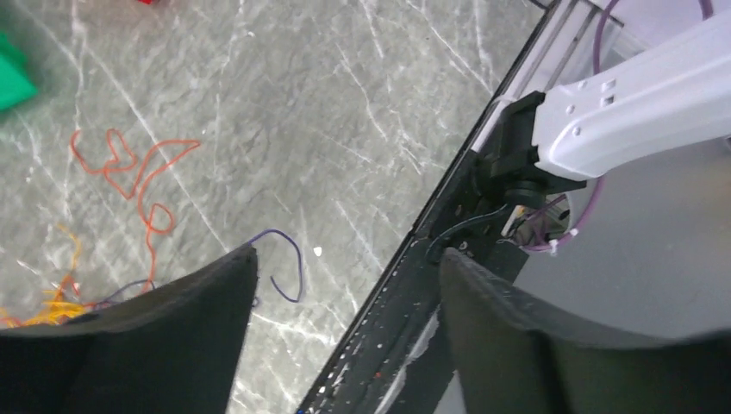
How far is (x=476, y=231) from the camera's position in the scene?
1.388ft

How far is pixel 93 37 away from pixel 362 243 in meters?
0.376

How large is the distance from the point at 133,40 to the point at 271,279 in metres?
0.309

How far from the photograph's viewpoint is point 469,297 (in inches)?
4.59

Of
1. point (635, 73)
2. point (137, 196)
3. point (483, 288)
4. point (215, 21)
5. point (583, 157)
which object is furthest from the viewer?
point (215, 21)

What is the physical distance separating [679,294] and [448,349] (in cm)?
30.2

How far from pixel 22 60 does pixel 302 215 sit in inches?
13.19

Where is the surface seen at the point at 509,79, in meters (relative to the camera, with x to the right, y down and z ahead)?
(0.184, -0.163, 0.467)

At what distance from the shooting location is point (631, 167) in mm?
468

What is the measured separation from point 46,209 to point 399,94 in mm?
399

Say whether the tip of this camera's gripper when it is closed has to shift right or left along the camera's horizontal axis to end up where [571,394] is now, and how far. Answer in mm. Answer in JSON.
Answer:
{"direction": "right", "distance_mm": 40}

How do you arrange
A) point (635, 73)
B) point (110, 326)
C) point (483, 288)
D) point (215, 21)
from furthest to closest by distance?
point (215, 21)
point (635, 73)
point (483, 288)
point (110, 326)

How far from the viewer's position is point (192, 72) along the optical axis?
417mm

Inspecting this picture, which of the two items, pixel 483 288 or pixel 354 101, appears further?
pixel 354 101

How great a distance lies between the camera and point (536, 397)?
0.237 feet

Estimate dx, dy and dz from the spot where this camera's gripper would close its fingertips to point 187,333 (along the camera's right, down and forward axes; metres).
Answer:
(-0.039, 0.014, -0.055)

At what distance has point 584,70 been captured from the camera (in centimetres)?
48.3

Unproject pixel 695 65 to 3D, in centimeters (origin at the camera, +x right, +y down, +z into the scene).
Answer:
(16.7, -7.2, 18.6)

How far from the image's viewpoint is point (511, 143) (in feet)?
1.029

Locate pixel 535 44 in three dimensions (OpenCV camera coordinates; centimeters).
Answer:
(22.3, -21.4, 48.0)

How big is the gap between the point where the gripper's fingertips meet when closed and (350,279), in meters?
0.263

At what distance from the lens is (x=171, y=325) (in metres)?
0.086

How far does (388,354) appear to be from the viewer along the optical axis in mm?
398

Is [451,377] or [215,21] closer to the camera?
[451,377]

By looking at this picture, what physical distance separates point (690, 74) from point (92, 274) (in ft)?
1.636

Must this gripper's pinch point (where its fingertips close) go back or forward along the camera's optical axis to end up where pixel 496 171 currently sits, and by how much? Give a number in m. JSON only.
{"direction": "forward", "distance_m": 0.175}

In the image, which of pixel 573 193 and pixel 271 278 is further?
pixel 573 193
